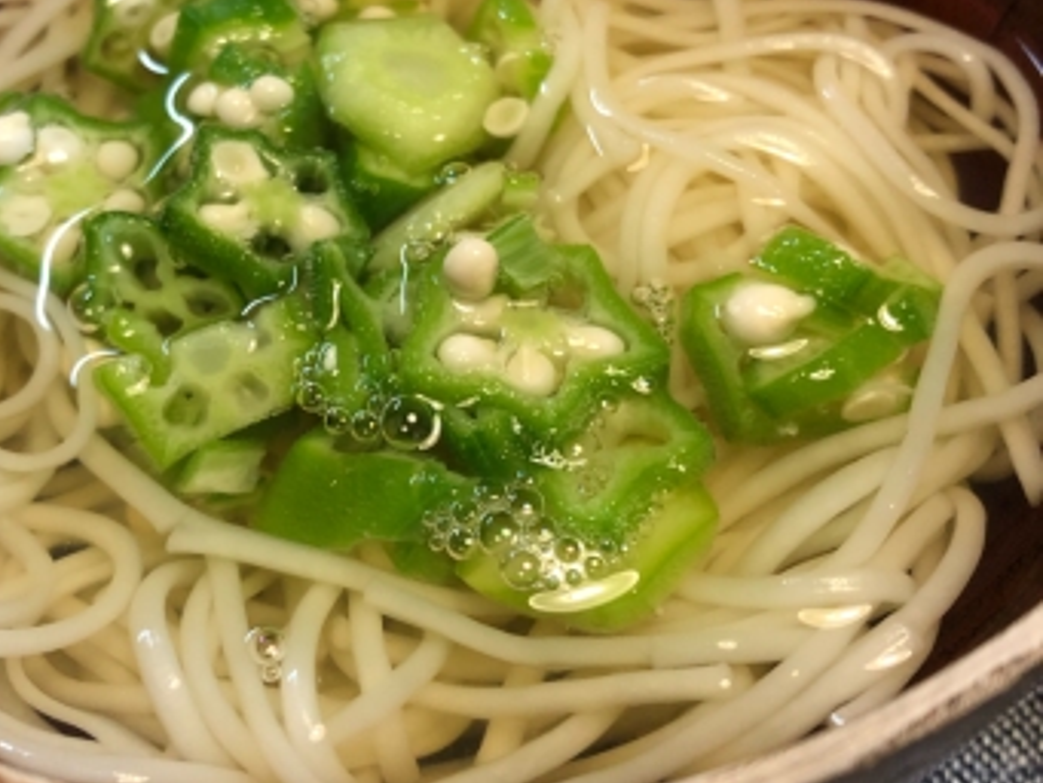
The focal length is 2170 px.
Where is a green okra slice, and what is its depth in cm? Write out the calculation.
Position in the image: (530, 347)
Endpoints: (405, 341), (668, 353)
Apparent span = √((668 − 405)² + (353 − 341)²) = 263 px
Real span ≈ 2.1 cm
Depth = focal length × real span ÷ apparent span = 2170 × 2.1 ÷ 263 = 17.3 cm
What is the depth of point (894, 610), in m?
0.167
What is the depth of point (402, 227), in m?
0.184
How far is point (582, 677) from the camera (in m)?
0.165
